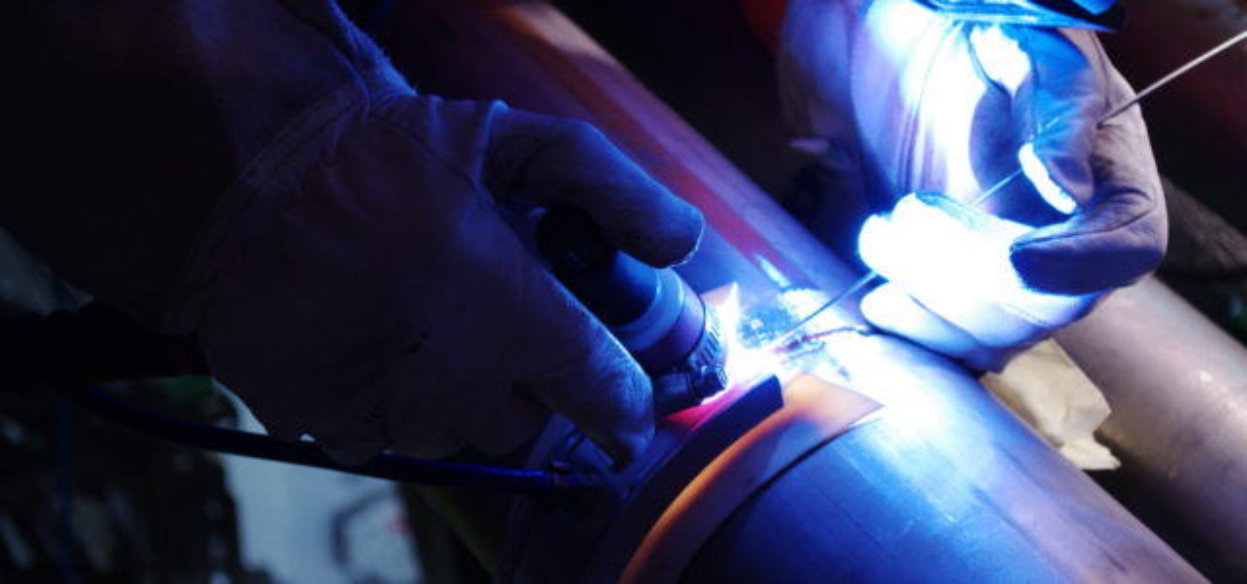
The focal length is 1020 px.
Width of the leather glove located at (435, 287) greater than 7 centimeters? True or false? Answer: true
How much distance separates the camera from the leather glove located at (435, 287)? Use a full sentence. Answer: The leather glove located at (435, 287) sits 37.8 centimeters from the camera.
